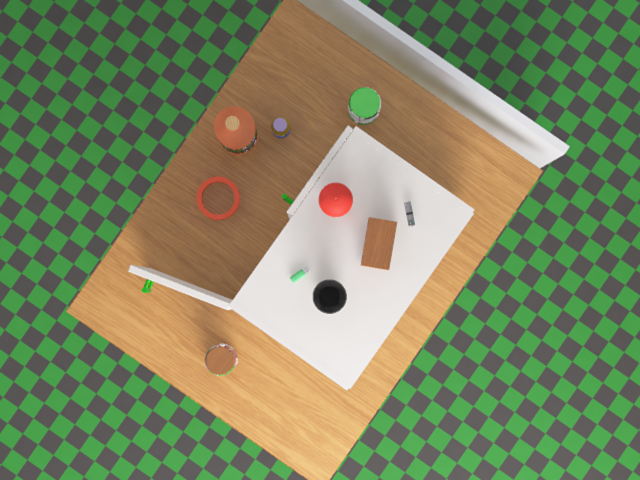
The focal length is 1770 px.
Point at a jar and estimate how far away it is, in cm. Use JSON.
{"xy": [364, 106], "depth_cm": 393.8}
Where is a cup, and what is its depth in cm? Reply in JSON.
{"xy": [329, 296], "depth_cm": 363.0}
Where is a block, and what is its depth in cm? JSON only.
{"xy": [379, 243], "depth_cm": 357.6}
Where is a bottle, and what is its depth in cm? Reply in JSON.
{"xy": [236, 130], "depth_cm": 380.0}
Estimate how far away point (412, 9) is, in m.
5.01
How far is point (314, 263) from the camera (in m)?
3.64
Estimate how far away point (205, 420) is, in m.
4.98
